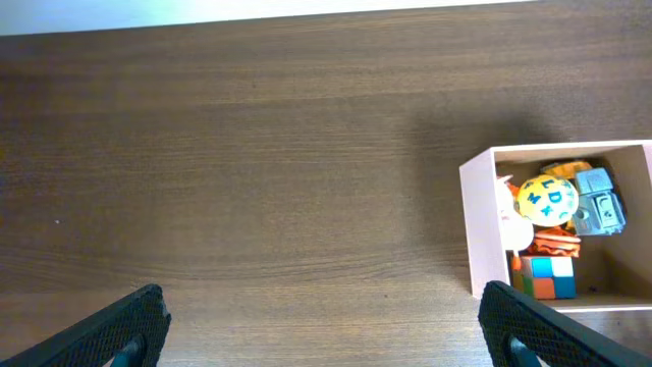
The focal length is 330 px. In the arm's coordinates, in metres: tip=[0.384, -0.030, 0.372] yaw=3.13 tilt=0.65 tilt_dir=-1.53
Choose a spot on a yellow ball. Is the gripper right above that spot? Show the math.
Yellow ball: pixel (548, 198)
Spot straight below the gripper: (337, 260)
Gap right in the picture ≈ 0.255 m
Gap up in the picture ≈ 0.079 m
Picture right, in the arm's axes = (cos(yaw), sin(yaw)) = (cos(3.13), sin(3.13)) = (-1.000, 0.012)
Picture up, in the arm's axes = (-sin(yaw), cos(yaw)) = (-0.012, -1.000)
Move = gap right × picture right + gap up × picture up = 0.255 × (-1.000, 0.012) + 0.079 × (-0.012, -1.000) = (-0.256, -0.076) m
Goal = tip + move = (0.384, -0.030) + (-0.256, -0.076) = (0.128, -0.106) m
Length of the move = √((-0.256)² + (-0.076)²) = 0.267 m
Lined up (within 0.02 m)? 0.267 ≥ 0.02, so no
